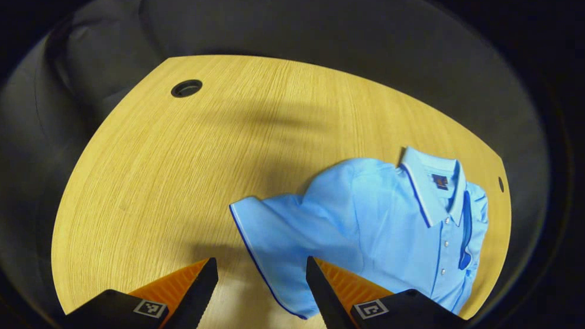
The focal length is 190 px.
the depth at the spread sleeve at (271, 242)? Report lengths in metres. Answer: 0.153 m
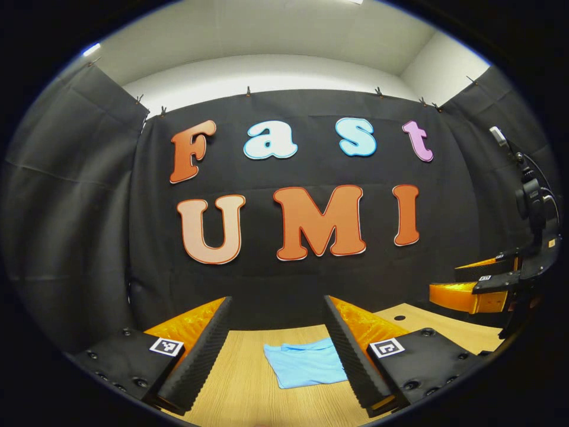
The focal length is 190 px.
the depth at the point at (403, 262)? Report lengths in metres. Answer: 0.723 m
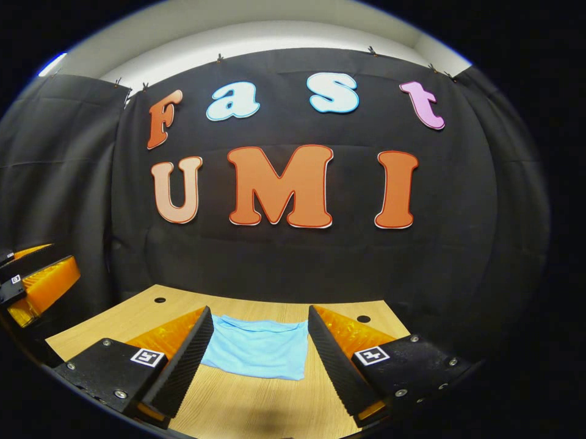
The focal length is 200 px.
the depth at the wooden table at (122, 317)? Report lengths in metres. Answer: 0.397 m
